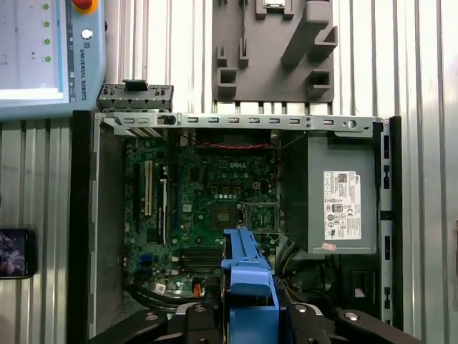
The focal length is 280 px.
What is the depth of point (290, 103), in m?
0.479
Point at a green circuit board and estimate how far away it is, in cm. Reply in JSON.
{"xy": [200, 207], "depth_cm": 45.6}
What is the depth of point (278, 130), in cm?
31.3
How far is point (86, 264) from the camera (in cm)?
29.5
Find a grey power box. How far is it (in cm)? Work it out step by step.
Pixel: (340, 194)
Opposite edges: (335, 136), (335, 253)
Apparent span = 253 - 136 = 117 px
Physical span ≈ 13.1 cm
Depth = focal length × physical span / apparent span = 280 × 13.1 / 117 = 31.4 cm
